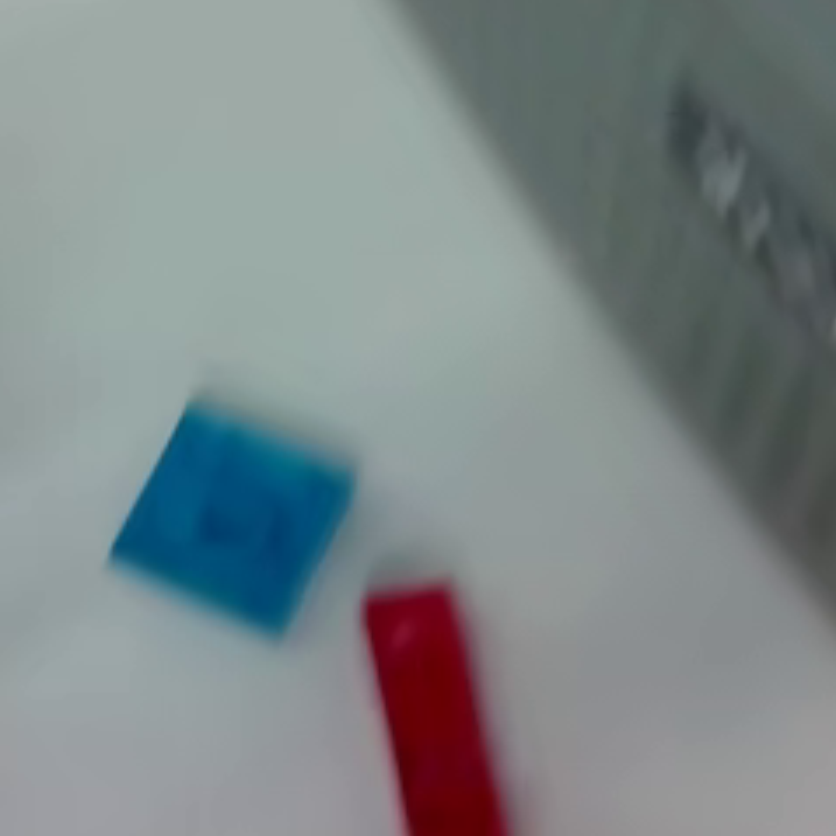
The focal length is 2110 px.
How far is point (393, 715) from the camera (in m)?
0.344
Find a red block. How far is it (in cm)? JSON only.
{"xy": [445, 771], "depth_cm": 34.0}
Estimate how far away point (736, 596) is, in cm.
35.1
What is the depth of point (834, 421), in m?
0.280
